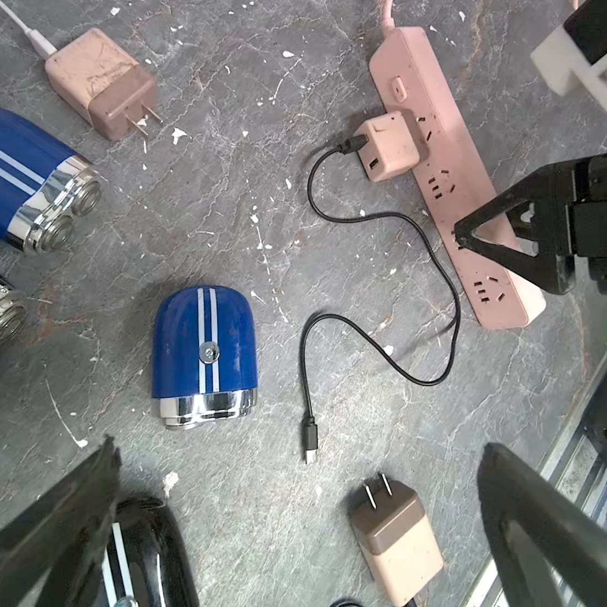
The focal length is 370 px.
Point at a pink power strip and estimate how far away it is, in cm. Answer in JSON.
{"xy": [452, 176], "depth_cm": 27.3}
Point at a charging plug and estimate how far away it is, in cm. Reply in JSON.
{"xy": [97, 78], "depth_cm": 20.8}
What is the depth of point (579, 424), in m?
0.31
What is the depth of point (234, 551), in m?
0.21
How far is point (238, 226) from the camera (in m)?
0.24
